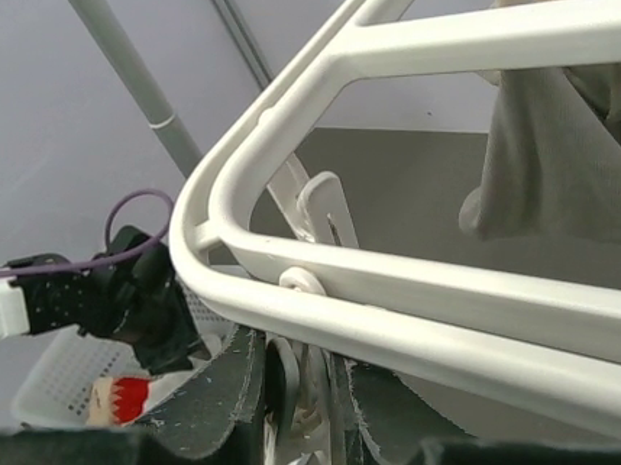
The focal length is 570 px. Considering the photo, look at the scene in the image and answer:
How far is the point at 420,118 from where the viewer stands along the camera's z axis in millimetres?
1015

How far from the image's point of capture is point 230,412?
8.2 cm

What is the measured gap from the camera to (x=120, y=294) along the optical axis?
574mm

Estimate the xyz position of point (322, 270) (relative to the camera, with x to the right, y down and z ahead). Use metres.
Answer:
(0.002, 0.008, 0.114)

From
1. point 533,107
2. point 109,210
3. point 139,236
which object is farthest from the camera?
point 109,210

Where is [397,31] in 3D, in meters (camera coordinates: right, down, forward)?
(0.026, -0.061, 0.172)

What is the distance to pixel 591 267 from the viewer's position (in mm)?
666

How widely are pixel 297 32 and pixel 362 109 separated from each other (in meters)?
0.187

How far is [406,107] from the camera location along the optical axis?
1019 mm

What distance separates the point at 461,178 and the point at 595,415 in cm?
82.9

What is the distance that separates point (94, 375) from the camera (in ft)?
2.840

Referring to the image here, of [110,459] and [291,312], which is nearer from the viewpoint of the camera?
[110,459]

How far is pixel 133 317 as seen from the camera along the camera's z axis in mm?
586

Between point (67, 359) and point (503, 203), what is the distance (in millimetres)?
721

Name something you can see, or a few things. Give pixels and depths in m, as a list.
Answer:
- grey sock [579,164]: 0.293 m
- white clip peg [309,390]: 0.120 m

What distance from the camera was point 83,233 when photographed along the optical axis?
0.944 meters

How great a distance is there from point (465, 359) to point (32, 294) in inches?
20.27

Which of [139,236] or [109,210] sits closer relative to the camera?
[139,236]
